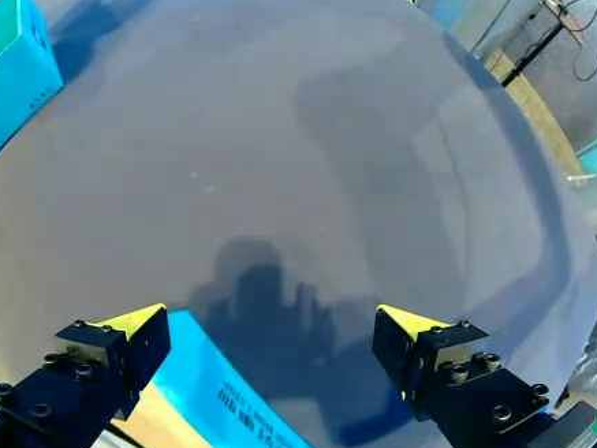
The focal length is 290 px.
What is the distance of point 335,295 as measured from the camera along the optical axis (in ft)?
0.998

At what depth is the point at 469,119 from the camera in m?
0.380

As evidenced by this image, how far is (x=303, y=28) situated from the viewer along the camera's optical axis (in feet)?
1.253

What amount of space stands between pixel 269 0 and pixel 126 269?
480 mm

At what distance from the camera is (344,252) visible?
1.033 feet

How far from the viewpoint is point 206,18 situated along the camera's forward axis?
0.369m

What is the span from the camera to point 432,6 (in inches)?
24.99

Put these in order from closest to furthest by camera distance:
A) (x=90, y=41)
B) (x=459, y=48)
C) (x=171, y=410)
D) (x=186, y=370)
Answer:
(x=186, y=370) → (x=171, y=410) → (x=90, y=41) → (x=459, y=48)

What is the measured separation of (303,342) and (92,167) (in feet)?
1.103

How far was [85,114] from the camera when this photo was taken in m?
0.313

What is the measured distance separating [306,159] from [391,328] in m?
0.260

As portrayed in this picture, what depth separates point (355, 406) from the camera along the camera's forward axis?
28.0cm

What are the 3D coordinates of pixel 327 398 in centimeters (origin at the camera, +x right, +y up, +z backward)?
(3.5, -19.4, -27.9)

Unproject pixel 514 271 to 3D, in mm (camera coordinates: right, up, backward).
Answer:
(321, -76, -337)

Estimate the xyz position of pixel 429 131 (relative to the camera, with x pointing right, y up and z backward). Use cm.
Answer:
(18.7, 12.5, -36.3)

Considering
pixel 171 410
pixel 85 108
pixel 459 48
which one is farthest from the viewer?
pixel 459 48

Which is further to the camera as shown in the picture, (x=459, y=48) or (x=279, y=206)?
(x=459, y=48)

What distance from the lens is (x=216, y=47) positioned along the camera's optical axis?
35.7 centimetres

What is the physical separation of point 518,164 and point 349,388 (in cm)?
42.8

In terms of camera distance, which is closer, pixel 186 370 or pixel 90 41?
pixel 186 370

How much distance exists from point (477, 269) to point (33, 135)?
26.98 inches

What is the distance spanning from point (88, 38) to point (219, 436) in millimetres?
614

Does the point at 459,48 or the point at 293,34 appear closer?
the point at 293,34
